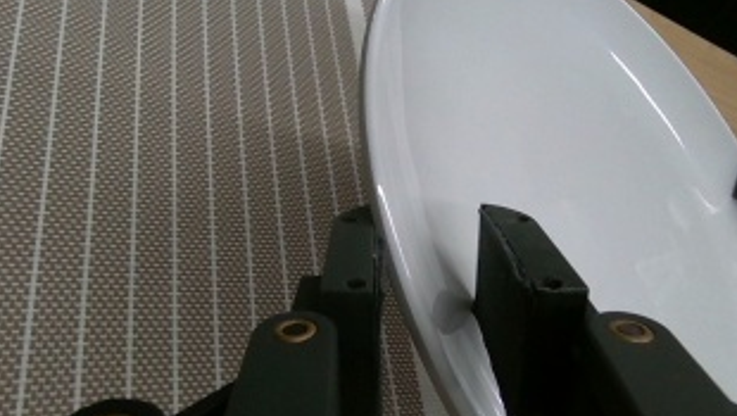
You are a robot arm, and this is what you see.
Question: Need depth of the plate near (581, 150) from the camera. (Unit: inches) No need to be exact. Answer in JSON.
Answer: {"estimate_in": 7}

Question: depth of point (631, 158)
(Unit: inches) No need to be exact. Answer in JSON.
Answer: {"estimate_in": 8}

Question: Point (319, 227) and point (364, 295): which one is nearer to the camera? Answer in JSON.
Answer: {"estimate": "point (364, 295)"}

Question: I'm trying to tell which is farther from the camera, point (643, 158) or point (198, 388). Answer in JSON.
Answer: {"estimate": "point (643, 158)"}

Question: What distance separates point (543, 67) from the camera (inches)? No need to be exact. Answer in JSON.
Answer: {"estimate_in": 7}

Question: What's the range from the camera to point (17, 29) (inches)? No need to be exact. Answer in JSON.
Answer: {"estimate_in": 7}

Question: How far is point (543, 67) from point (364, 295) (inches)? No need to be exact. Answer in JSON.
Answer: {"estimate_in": 6}

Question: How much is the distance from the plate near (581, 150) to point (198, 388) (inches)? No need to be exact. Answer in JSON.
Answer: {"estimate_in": 6}

